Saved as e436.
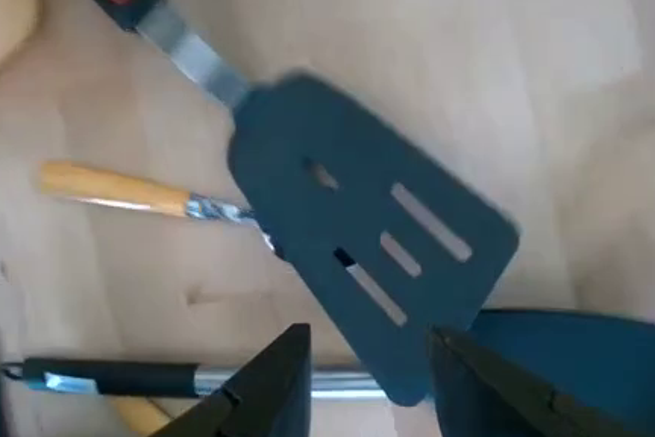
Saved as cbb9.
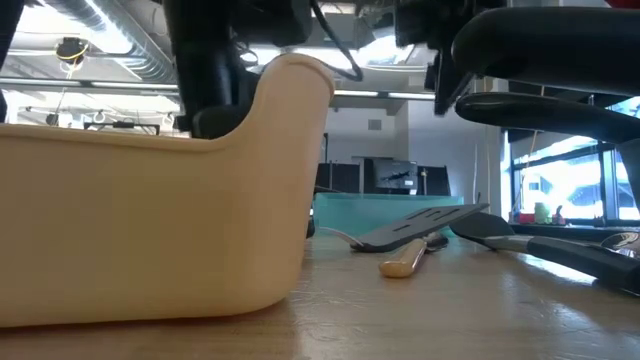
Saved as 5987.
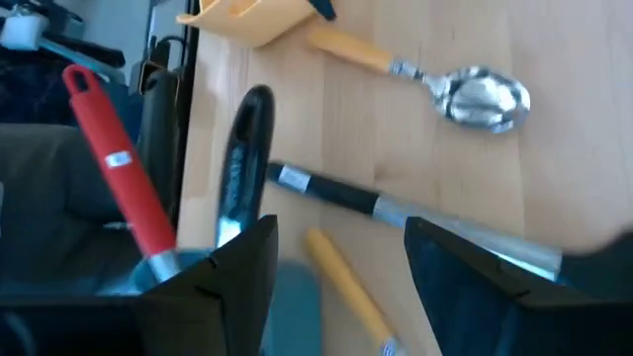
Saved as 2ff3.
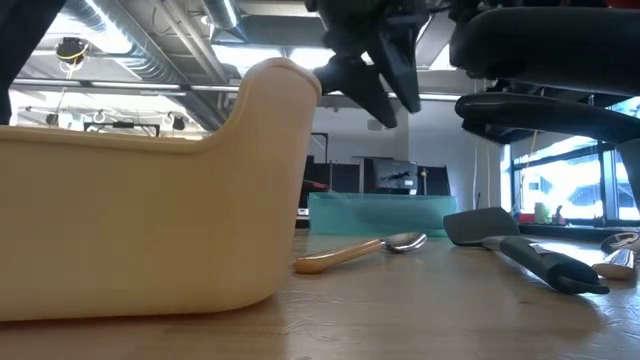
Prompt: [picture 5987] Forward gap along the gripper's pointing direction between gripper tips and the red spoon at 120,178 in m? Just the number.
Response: 0.098

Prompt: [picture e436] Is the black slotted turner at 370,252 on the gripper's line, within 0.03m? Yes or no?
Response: yes

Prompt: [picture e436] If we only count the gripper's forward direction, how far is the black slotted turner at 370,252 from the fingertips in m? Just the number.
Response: 0.101

